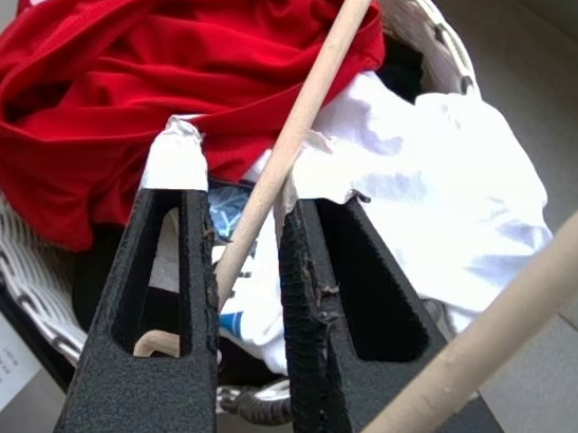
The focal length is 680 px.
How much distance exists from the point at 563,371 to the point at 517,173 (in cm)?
39.8

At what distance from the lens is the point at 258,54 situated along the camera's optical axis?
432 millimetres

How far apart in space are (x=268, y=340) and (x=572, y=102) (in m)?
0.530

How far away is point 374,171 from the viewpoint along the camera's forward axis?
1.418 feet

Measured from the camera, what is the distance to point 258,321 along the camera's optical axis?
42.6 cm

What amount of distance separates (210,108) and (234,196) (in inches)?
2.46

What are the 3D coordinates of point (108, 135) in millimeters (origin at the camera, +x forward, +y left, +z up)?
(406, 110, 49)

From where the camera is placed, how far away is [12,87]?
0.399 metres

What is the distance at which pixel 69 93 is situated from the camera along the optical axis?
0.421 metres

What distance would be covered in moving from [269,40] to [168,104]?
83 millimetres

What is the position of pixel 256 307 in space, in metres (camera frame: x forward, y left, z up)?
(0.429, 0.022, -0.055)

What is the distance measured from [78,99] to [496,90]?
0.544 meters

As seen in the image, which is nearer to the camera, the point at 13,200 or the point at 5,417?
the point at 13,200

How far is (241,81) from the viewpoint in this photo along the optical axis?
43.2 centimetres

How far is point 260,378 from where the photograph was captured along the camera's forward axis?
452mm

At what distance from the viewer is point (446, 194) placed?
42.0 centimetres

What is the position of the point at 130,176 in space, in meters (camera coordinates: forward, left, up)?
(0.440, 0.104, 0.026)

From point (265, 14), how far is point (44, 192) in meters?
0.190

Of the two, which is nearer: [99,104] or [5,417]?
[99,104]

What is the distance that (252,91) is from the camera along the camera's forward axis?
0.437 meters
